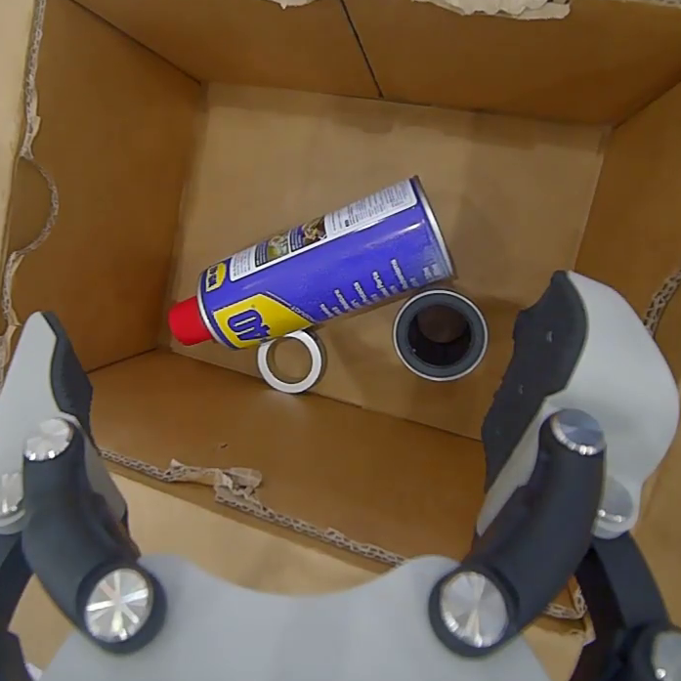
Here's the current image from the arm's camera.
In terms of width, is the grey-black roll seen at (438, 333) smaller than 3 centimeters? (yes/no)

no

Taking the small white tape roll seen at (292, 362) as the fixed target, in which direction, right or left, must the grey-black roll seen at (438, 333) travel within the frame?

left

